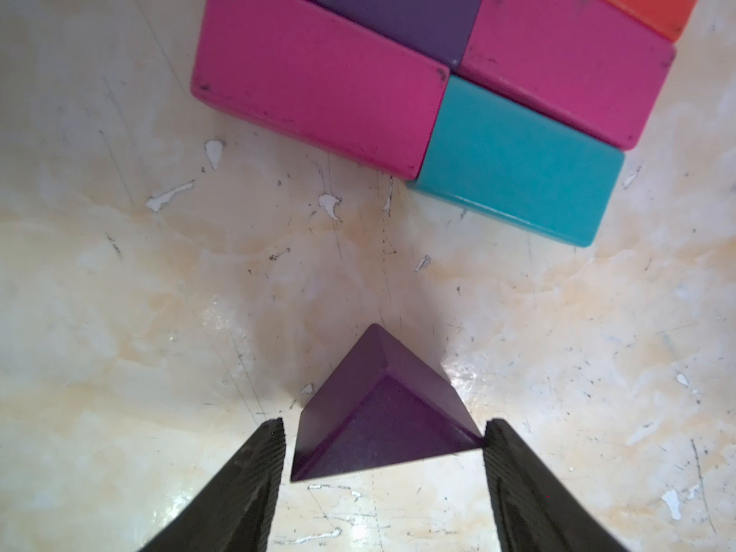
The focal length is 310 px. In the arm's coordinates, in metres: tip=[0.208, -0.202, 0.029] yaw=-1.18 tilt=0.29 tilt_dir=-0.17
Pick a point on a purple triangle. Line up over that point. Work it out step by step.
Purple triangle: pixel (379, 415)
Where the gripper would land: (380, 439)
Gap right in the picture ≈ -0.001 m
Gap up in the picture ≈ 0.013 m
Picture right, in the arm's axes = (cos(yaw), sin(yaw)) = (cos(-1.18), sin(-1.18)) = (0.381, -0.925)
Picture up, in the arm's axes = (-sin(yaw), cos(yaw)) = (0.925, 0.381)
Move = gap right × picture right + gap up × picture up = -0.001 × (0.381, -0.925) + 0.013 × (0.925, 0.381) = (0.012, 0.006) m
Target = tip + move = (0.208, -0.202) + (0.012, 0.006) = (0.220, -0.196) m
Distance to move = √(0.012² + 0.006²) = 0.013 m
Lined up before moving (within 0.02 m)? 0.013 < 0.02, so yes
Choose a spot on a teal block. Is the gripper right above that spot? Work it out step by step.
Teal block: pixel (517, 177)
Where the gripper would land: (380, 439)
Gap right in the picture ≈ 0.042 m
Gap up in the picture ≈ 0.073 m
Picture right, in the arm's axes = (cos(yaw), sin(yaw)) = (cos(-1.18), sin(-1.18)) = (0.381, -0.925)
Picture up, in the arm's axes = (-sin(yaw), cos(yaw)) = (0.925, 0.381)
Move = gap right × picture right + gap up × picture up = 0.042 × (0.381, -0.925) + 0.073 × (0.925, 0.381) = (0.084, -0.011) m
Target = tip + move = (0.208, -0.202) + (0.084, -0.011) = (0.292, -0.213) m
Distance to move = √(0.084² + (-0.011)²) = 0.085 m
Lined up (within 0.02 m)? 0.085 ≥ 0.02, so no
